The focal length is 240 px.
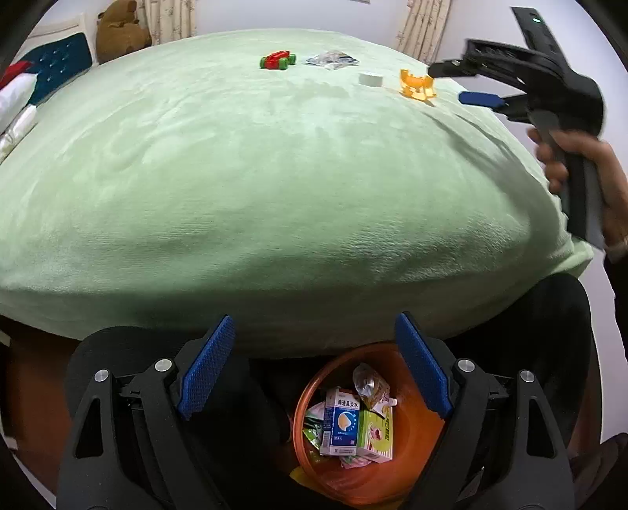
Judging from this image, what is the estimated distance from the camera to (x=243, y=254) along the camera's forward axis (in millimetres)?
138

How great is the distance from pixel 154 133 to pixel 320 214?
188 millimetres

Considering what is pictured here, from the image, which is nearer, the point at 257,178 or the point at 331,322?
the point at 257,178

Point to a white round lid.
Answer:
(370, 79)

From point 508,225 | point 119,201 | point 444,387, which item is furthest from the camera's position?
point 508,225

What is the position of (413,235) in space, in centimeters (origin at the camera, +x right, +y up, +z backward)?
(6.4, 1.3, -15.1)

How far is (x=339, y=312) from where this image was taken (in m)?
0.181

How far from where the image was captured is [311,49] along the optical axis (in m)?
0.468

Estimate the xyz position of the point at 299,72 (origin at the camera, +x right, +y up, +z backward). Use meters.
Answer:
(-0.025, 0.282, -0.294)

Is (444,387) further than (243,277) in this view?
No

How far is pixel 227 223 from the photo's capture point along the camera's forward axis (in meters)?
0.135

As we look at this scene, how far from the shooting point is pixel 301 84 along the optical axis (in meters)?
0.254

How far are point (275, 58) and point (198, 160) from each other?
10.02 inches

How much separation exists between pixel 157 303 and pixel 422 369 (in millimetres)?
165

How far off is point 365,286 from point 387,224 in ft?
0.148

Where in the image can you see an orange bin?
(416, 439)

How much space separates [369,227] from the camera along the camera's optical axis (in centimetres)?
14.7

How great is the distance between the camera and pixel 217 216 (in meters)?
0.134

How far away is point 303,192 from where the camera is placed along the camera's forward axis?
148mm

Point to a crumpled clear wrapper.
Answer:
(332, 60)
